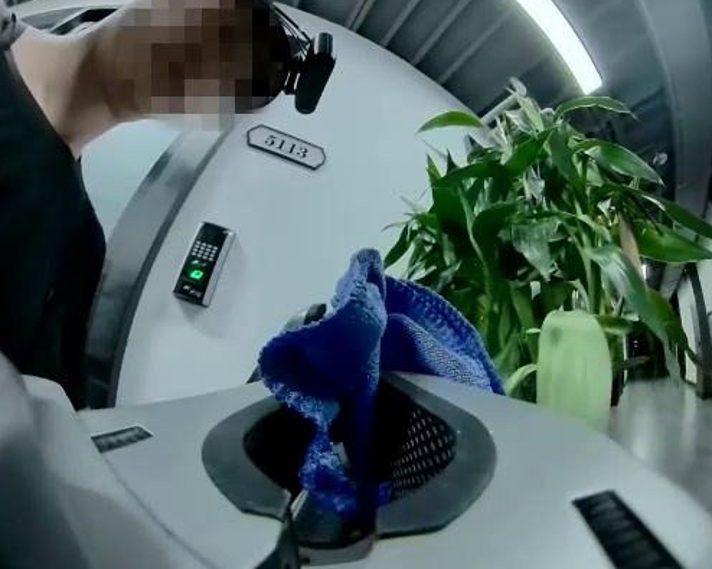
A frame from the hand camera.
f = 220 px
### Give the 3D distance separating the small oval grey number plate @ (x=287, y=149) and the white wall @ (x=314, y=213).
Roughly 0.244 m.

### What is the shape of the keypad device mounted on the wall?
The keypad device is rectangular.

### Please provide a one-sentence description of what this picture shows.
The picture shows a blue cloth held above a dark opening in a pale surface, with a person, a white wall and a leafy green plant in the background.

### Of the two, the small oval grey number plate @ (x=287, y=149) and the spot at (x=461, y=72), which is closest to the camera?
Pretty sure it's the small oval grey number plate @ (x=287, y=149).

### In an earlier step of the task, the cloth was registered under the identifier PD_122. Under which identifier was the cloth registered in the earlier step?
The cloth was registered under the identifier PD_122.

